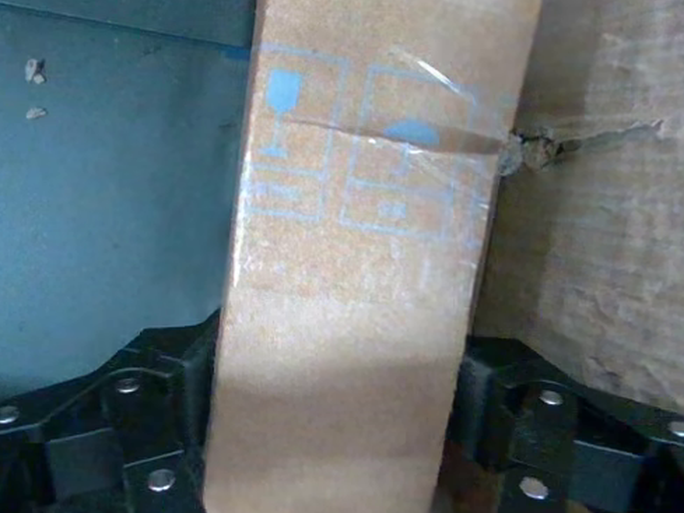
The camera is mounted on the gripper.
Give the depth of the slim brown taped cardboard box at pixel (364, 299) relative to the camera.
Roughly 125 millimeters
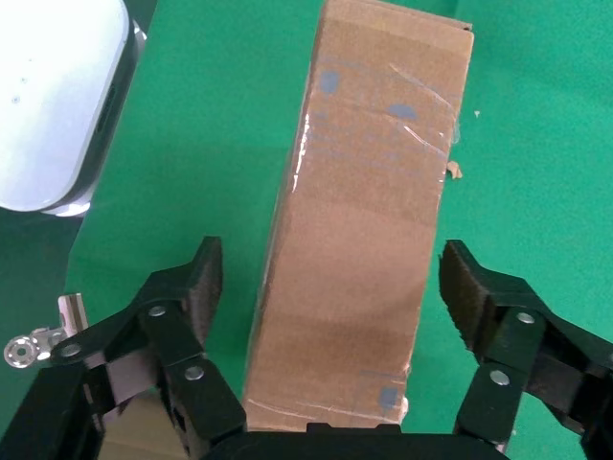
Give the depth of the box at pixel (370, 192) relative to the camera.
Roughly 147 millimeters
